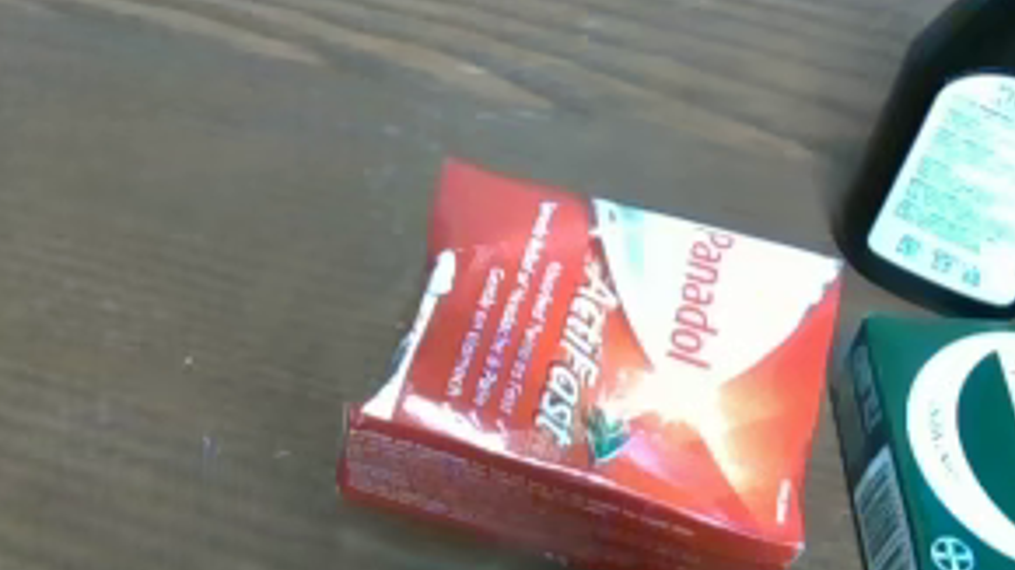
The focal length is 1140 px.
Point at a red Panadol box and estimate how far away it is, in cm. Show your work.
Location: (589, 417)
Opposite edges: (415, 325), (807, 444)
Size in pixels = sqrt((807 - 415)^2 + (444 - 325)^2) = 410 px
Physical size ≈ 7.6 cm
Depth = focal length * physical size / size in pixels = 1140 * 7.6 / 410 = 21.1 cm
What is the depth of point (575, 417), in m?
0.21
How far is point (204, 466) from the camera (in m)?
0.23
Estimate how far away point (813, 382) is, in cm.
21.5
